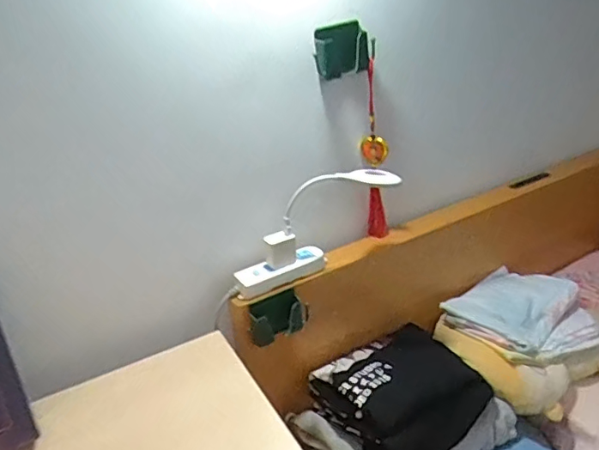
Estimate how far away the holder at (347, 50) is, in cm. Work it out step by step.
Edges: (340, 21), (340, 77)
Real size ≈ 9.9 cm
Size in the image = 77 − 21 = 56 px
Focal length ≈ 520 px
Distance = focal length × real size ÷ size in the image = 520 × 9.9 ÷ 56 = 91.9 cm
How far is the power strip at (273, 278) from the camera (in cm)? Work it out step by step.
Edges: (238, 287), (324, 254)
Real size ≈ 17.3 cm
Size in the image = √((324 − 238)² + (287 − 254)²) = 92 px
Distance = focal length × real size ÷ size in the image = 520 × 17.3 ÷ 92 = 97.8 cm
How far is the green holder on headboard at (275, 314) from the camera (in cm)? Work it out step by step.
Edges: (249, 333), (308, 306)
Real size ≈ 11.6 cm
Size in the image = √((308 − 249)² + (333 − 306)²) = 65 px
Distance = focal length × real size ÷ size in the image = 520 × 11.6 ÷ 65 = 92.8 cm
